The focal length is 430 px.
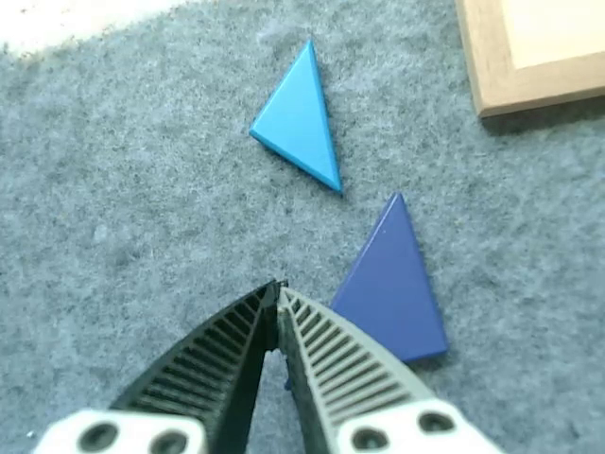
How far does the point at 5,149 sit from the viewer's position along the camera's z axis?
0.16 m

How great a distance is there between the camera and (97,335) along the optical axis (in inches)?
5.78

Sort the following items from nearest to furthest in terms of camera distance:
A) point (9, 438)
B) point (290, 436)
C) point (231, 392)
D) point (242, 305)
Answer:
point (231, 392)
point (242, 305)
point (290, 436)
point (9, 438)

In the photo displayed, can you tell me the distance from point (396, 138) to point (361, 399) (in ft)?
0.26

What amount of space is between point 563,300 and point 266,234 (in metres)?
0.09

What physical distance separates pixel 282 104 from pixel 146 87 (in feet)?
0.17

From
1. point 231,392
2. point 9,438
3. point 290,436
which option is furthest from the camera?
point 9,438

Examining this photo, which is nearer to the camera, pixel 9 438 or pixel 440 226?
pixel 440 226

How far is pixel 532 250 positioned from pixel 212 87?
0.367 ft

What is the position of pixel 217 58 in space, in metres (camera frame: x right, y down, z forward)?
(-0.028, -0.056, 0.144)

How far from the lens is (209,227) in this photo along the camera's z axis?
5.57 inches

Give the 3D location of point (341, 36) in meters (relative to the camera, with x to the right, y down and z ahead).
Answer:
(0.013, -0.060, 0.136)

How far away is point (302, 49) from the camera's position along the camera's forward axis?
0.13 m

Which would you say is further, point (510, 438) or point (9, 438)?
point (9, 438)

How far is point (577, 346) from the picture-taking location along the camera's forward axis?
118 mm

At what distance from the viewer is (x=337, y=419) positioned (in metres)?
0.07

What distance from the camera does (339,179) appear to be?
0.13 metres

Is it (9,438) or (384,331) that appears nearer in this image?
(384,331)

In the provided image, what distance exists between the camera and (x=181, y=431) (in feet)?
0.23

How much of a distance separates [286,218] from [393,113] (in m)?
0.05

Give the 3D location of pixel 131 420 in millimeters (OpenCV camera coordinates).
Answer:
(-28, 32, 71)

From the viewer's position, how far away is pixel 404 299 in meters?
0.12
